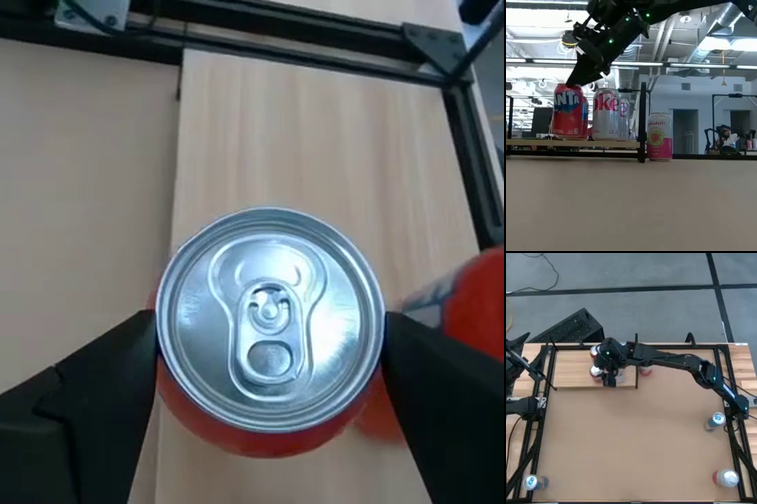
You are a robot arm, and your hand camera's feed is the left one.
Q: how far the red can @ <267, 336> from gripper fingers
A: 0.9 centimeters
